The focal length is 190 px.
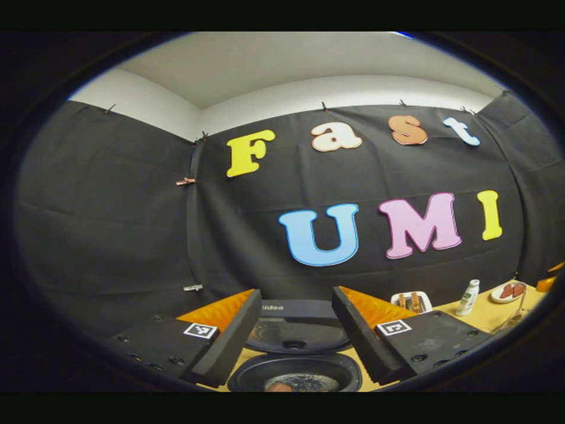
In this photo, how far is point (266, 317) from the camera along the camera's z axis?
19.1cm

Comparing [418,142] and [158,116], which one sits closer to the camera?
[418,142]

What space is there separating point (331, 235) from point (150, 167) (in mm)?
963

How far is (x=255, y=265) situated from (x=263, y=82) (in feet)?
4.85

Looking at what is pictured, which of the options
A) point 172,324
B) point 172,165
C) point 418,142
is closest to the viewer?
point 172,324

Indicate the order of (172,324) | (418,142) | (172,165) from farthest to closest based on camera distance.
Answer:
(172,165)
(418,142)
(172,324)

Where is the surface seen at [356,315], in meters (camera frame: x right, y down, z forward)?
(0.043, 0.070, 0.089)

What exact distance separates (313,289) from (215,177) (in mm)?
814

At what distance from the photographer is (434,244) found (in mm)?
581

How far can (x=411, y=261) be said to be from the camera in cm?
61.5

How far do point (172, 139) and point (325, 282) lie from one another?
120.3 centimetres

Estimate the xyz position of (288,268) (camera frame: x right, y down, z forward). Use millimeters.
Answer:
(23, 282, 787)

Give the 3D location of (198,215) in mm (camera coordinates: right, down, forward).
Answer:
(-464, 22, 956)

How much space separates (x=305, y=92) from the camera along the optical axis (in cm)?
103.0

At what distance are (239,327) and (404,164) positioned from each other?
86.5 centimetres

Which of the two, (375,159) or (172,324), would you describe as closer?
(172,324)

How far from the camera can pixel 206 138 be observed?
1074mm

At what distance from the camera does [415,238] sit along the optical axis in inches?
24.35

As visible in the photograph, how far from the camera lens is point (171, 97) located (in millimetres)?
1090

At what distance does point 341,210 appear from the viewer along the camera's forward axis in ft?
2.45

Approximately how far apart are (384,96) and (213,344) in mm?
1302

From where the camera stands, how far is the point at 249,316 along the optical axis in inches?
4.19

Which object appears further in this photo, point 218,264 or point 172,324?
point 218,264
